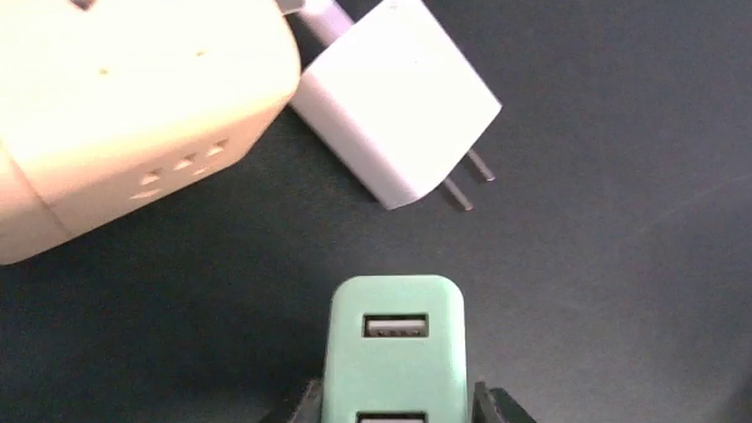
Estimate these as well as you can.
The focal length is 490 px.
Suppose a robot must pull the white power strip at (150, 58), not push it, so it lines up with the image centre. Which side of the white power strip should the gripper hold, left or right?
right

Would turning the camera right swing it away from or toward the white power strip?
away from

